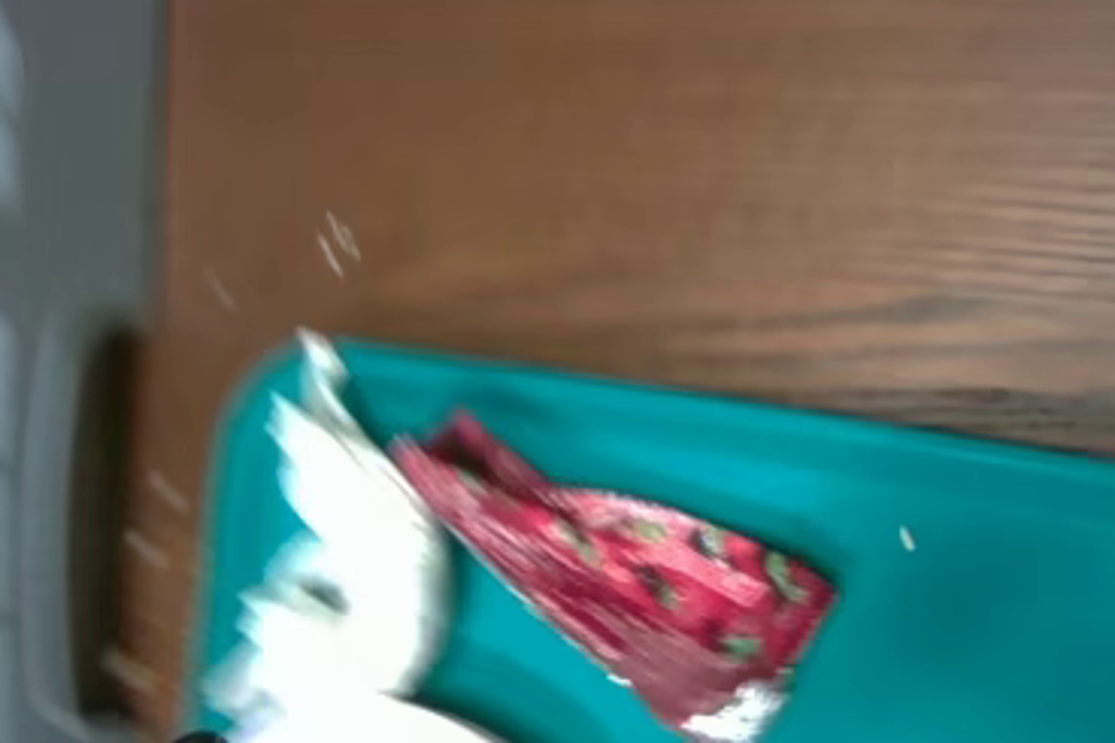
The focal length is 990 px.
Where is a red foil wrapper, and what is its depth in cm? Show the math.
Position in the image: (689, 605)
Edge pixels: (415, 489), (789, 676)
Apparent size = sqrt((789 - 415)^2 + (676 - 489)^2) = 418 px
Real size: about 12.3 cm
Depth = focal length * real size / apparent size = 990 * 12.3 / 418 = 29.1 cm
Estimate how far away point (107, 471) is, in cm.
37.3
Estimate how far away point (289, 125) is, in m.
0.352
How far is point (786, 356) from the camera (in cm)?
28.2
